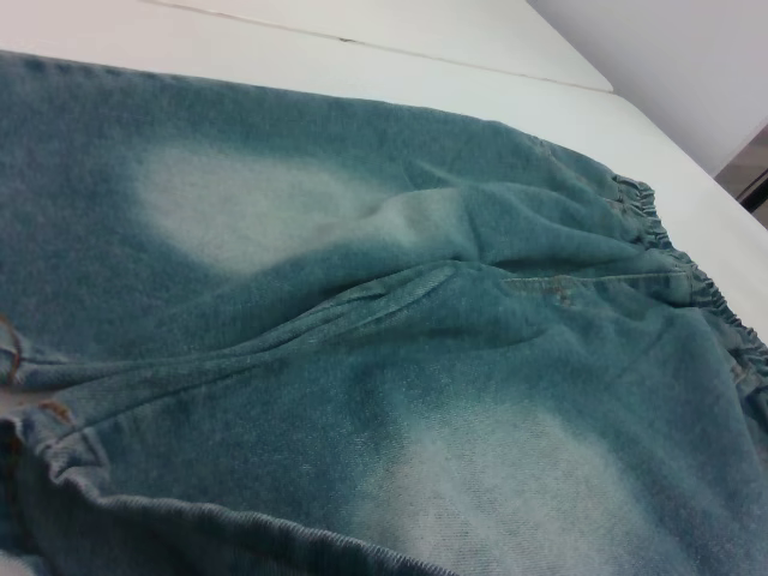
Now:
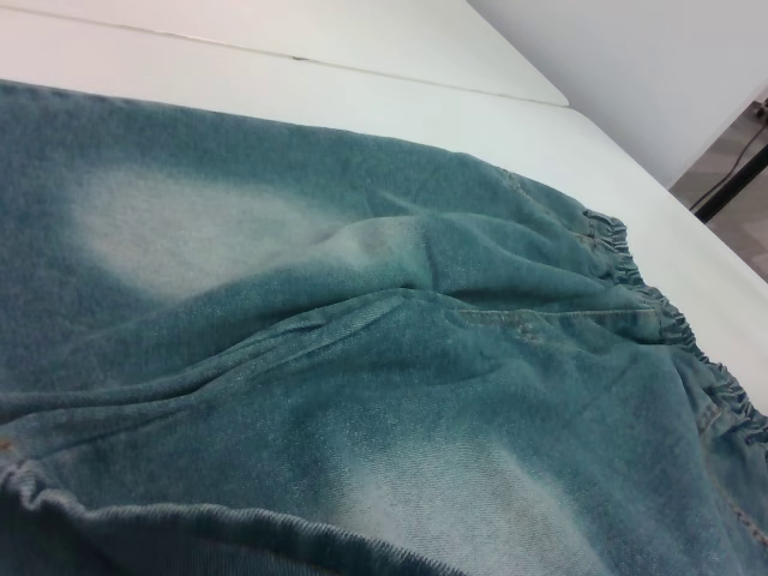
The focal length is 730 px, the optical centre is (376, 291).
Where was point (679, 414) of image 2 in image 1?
[715, 375]
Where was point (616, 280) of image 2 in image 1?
[646, 244]
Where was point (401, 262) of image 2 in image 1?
[448, 235]
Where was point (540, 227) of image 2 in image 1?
[575, 194]
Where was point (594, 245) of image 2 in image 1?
[624, 210]
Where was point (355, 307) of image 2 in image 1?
[411, 277]
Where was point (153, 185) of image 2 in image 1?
[206, 161]
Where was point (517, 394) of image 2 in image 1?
[560, 357]
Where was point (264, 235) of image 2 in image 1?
[313, 208]
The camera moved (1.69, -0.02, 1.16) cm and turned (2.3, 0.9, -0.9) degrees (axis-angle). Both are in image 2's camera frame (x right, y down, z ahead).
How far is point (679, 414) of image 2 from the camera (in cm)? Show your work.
In image 1: (715, 375)
Lens distortion: small
Without the rotation = (715, 375) rotated by (-2.3, -0.9, 0.9) degrees = (701, 409)
Disparity in x = 701 − 679 = 22 px
Pixels from centre = 701 − 376 = 325 px
Depth = (focal length × move right − pixels from centre × move ahead) ÷ disparity = (730 × 1.69 − 325 × 1.16) ÷ 22 = (1233.7 − 377) ÷ 22 = 856.7 ÷ 22 = 38.9 cm
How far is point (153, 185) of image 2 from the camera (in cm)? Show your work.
In image 1: (206, 161)
Lens distortion: small
Without the rotation = (206, 161) rotated by (-2.3, -0.9, 0.9) degrees = (197, 188)
Disparity in x = 197 − 153 = 44 px
Pixels from centre = 197 − 376 = -179 px
Depth = (focal length × move right − pixels from centre × move ahead) ÷ disparity = (730 × 1.69 − (-179) × 1.16) ÷ 44 = (1233.7 − (-207.64)) ÷ 44 = 1441.34 ÷ 44 = 32.8 cm
